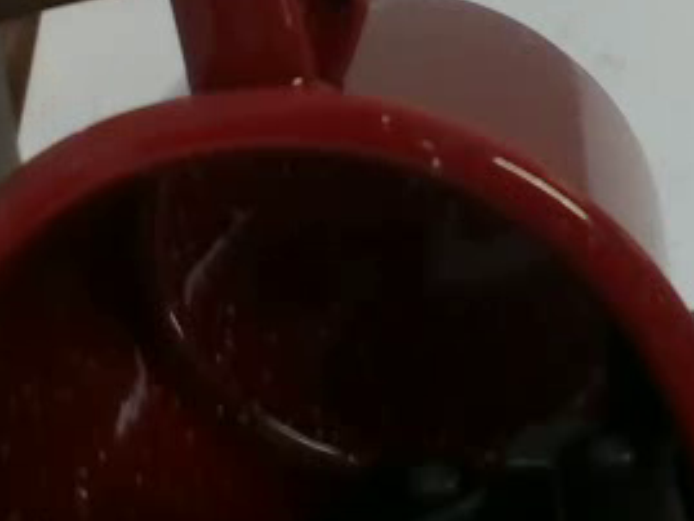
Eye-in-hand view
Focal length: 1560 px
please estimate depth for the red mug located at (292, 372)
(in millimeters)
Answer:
223
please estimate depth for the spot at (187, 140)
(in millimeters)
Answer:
149
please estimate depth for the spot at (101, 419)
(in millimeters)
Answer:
207
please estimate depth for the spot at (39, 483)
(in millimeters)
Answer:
194
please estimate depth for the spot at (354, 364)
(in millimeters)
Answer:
224
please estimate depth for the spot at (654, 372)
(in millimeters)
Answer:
154
